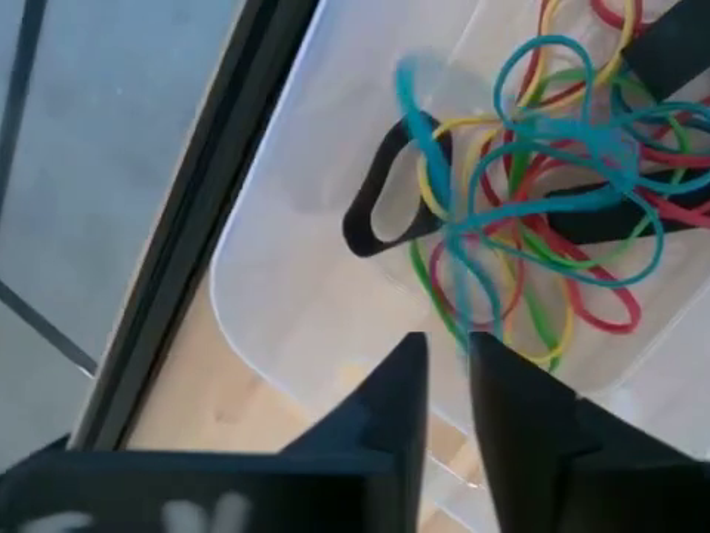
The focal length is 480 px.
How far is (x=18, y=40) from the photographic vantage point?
1.201 meters

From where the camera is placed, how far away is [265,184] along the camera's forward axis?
210mm

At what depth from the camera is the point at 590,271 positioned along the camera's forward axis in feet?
0.533

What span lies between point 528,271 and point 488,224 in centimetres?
2.4

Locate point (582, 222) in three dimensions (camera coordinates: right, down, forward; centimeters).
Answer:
(7.5, -1.4, 15.2)

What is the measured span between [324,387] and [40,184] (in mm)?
1358

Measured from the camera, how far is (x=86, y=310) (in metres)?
1.349

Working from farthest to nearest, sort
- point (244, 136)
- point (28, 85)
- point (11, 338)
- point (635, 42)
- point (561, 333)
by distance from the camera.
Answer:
point (11, 338), point (28, 85), point (244, 136), point (561, 333), point (635, 42)

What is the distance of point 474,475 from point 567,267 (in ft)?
0.337

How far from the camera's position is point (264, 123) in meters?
0.198

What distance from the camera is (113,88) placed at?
1.108m

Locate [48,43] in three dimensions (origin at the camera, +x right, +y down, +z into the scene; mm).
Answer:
(-712, -518, 1162)

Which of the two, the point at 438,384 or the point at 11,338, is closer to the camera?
the point at 438,384

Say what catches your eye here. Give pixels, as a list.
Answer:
- blurred blue rubber band (432, 176)

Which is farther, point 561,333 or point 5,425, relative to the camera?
point 5,425

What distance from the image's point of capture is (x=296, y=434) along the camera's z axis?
236 millimetres

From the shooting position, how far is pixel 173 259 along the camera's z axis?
222mm

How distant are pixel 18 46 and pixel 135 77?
0.372 meters
